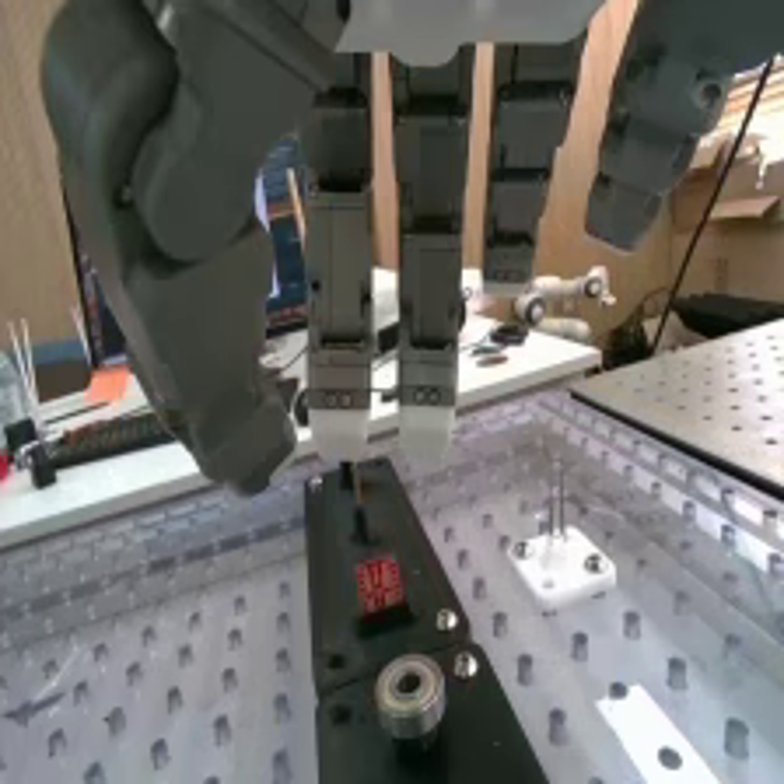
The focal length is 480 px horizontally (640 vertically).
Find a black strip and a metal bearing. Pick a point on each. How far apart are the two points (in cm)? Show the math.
Black strip: at (481, 743), depth ≈ 15.7 cm
Metal bearing: at (411, 694), depth ≈ 15.8 cm
Offset in the image plane ≈ 2.6 cm
Depth offset = 15.8 - 15.7 = 0.1 cm
Straight-line distance = sqrt(offset in the image plane^2 + depth offset^2) = sqrt(2.6^2 + 0.1^2) = 2.6 cm
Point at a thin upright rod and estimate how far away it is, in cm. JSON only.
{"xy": [358, 509], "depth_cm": 29.1}
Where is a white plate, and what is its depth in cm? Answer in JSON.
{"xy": [561, 568], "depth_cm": 22.5}
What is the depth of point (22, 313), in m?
2.416
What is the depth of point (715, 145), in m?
2.634
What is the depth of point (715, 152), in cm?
261.6
